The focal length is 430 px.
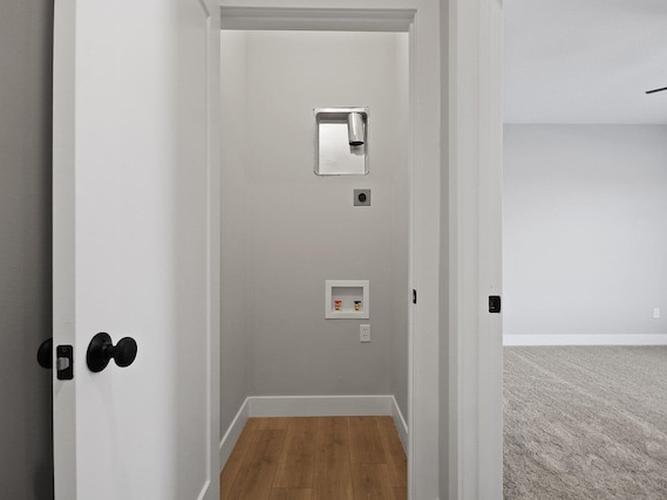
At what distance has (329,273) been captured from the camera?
2.94m

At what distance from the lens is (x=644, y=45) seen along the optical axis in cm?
347

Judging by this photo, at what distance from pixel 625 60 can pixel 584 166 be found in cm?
201

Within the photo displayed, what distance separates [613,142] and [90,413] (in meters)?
6.46

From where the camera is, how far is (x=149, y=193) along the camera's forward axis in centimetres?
104

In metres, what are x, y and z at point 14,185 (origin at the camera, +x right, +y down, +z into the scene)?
(-0.57, -0.12, 0.76)

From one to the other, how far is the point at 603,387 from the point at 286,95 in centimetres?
360

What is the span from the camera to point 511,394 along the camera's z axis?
11.5 ft

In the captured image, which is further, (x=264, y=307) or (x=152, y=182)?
(x=264, y=307)

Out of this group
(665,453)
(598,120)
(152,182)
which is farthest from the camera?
(598,120)

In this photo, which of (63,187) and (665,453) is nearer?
(63,187)

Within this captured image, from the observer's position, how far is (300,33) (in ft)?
9.58

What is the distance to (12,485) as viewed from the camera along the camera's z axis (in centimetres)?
77

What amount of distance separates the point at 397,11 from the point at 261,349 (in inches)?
85.2

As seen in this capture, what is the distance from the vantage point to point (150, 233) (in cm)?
105

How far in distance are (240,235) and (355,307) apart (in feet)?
3.01

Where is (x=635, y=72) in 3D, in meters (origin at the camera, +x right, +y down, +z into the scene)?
(2.80, -1.65, 3.98)

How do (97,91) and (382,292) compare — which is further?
(382,292)

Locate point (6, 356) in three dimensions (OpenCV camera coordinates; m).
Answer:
(-0.58, 0.19, 0.75)

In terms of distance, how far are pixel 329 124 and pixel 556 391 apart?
2867 millimetres

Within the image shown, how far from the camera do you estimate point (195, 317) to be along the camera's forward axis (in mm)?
1437

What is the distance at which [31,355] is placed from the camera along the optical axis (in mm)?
798

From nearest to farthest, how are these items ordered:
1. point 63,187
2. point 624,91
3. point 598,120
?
point 63,187 → point 624,91 → point 598,120
